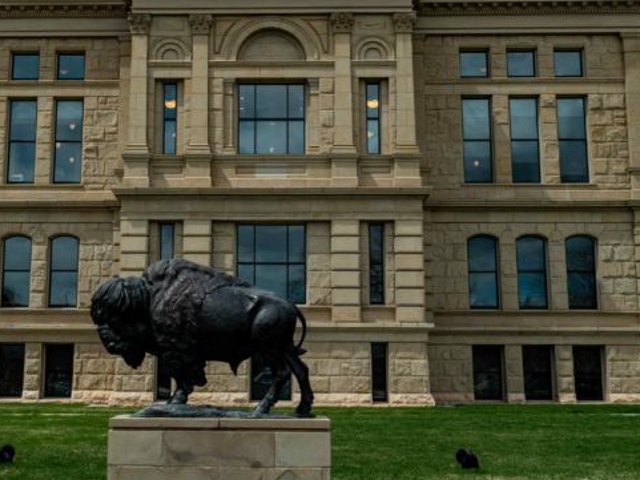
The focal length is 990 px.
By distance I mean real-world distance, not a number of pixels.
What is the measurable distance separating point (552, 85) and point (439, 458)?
2463 cm

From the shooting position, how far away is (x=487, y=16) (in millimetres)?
40750

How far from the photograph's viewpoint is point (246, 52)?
124 ft

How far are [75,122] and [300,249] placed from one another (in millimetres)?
10893

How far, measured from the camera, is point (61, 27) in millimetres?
39670

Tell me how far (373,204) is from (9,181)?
1488 cm

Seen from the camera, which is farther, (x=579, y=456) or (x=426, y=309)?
(x=426, y=309)

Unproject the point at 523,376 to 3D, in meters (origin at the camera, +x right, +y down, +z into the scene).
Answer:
(7.86, 5.28, 40.10)

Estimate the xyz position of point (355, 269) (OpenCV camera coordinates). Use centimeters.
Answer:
(128, 104, 3668)

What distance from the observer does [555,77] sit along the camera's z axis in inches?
1609

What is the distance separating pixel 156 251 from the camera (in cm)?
3677

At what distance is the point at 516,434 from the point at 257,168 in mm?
15941

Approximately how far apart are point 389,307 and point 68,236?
512 inches

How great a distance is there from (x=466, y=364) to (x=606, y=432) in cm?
1405

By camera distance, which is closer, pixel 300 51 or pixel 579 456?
pixel 579 456

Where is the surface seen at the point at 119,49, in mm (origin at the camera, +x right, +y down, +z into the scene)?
(-8231, -7804, 39776)

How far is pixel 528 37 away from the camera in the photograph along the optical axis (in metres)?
41.0

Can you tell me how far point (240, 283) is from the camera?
14.4 meters

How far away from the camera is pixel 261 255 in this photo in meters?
37.1

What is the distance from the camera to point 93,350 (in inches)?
1527
